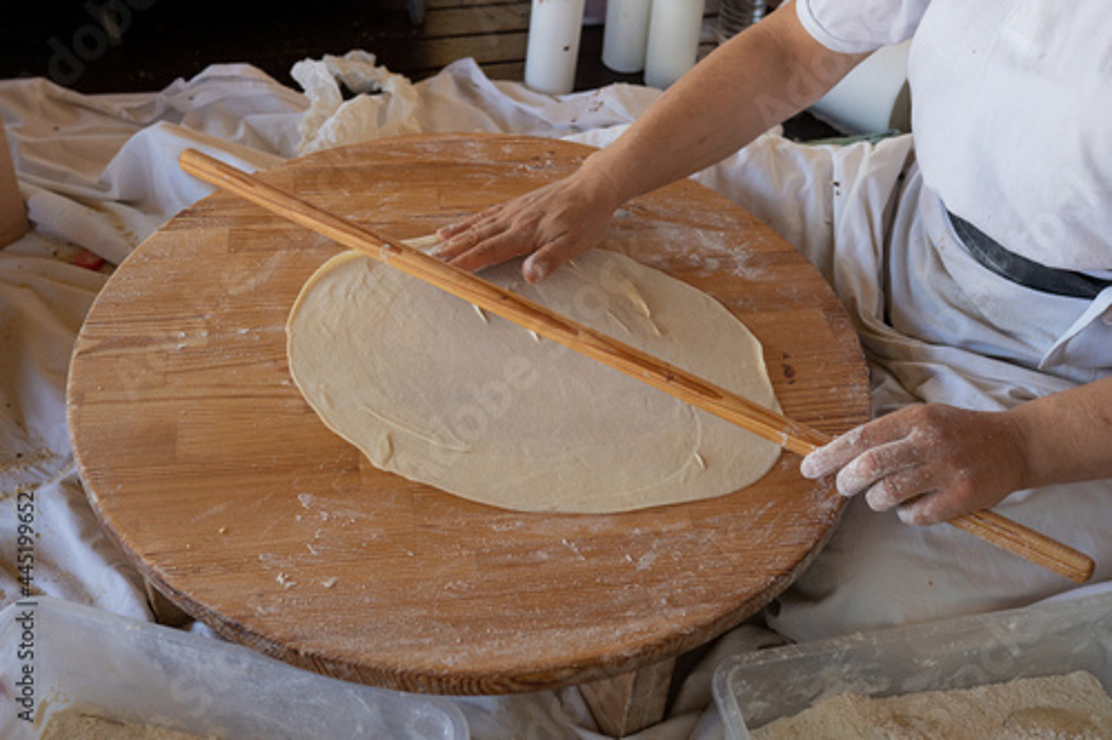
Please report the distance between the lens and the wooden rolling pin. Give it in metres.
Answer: Around 1.26 m
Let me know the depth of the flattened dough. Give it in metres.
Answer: Around 1.33 m
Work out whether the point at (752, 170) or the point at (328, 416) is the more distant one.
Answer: The point at (752, 170)
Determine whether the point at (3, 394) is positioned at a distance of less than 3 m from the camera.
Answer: Yes
